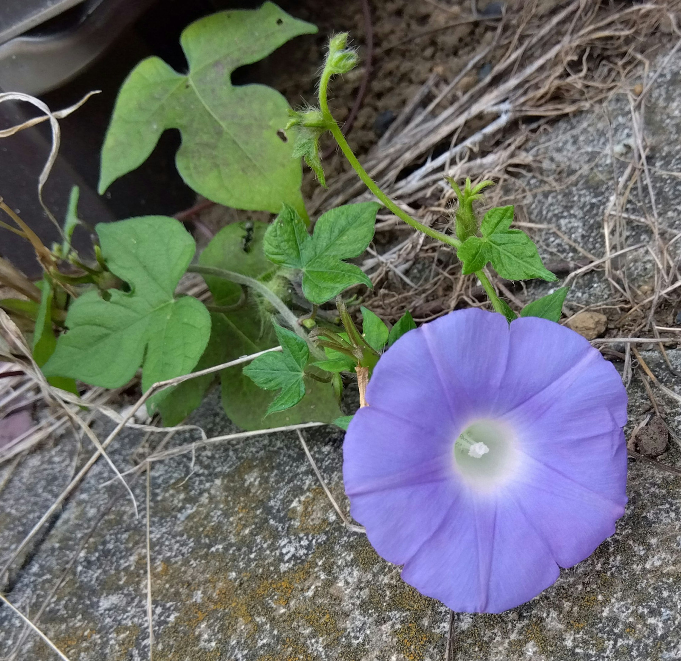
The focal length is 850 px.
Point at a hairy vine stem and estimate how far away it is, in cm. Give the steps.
Position in the image: (389, 201)
Opposite edges: (319, 81), (509, 320)
Span in the image = sqrt((509 - 319)^2 + (320 - 81)^2) = 305 px
Real span: about 6.7 cm
Depth = focal length * real span / span in the image = 850 * 6.7 / 305 = 18.7 cm
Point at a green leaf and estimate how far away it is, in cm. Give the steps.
Position in the image: (213, 114)
Opposite edges: (187, 182), (266, 2)
Span in the image = sqrt((266 - 187)^2 + (182 - 2)^2) = 197 px
Real span: about 5.7 cm
Depth = focal length * real span / span in the image = 850 * 5.7 / 197 = 24.6 cm
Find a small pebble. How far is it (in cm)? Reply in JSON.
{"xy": [588, 324], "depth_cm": 21.1}
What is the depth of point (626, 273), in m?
0.22
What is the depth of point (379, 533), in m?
0.16
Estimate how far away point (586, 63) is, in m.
0.27
